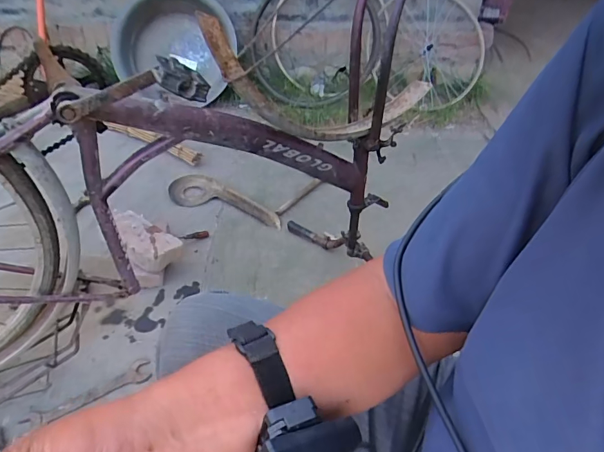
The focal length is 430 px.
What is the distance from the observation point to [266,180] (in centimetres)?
152.3

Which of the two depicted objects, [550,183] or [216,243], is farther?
[216,243]

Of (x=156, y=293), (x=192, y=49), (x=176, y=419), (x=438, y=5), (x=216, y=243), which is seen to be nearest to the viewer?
(x=176, y=419)

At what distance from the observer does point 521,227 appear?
225 mm

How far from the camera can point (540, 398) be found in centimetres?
19.6

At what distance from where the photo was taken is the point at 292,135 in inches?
31.22

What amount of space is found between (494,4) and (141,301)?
74.76 inches

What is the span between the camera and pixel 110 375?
92.3 cm

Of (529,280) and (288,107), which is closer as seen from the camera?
(529,280)

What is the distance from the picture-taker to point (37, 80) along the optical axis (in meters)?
0.658

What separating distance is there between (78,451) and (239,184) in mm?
1341

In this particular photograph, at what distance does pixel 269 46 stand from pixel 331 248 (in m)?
1.065

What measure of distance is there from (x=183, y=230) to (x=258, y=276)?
0.300 metres

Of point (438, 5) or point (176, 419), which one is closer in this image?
point (176, 419)

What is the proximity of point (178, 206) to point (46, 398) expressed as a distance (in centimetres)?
69.7

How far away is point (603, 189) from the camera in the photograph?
0.594 ft

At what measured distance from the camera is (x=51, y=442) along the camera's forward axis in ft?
0.709

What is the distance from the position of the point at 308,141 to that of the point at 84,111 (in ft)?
1.309

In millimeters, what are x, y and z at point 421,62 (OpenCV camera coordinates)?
(504, -691, 1829)

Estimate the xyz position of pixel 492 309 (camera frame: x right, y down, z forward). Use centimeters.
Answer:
(9.9, 4.4, 22.4)

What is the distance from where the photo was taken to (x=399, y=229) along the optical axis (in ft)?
4.752

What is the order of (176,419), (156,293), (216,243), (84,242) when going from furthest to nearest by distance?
(84,242) → (216,243) → (156,293) → (176,419)

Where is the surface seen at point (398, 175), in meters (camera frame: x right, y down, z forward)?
(0.335, -0.175, 1.501)
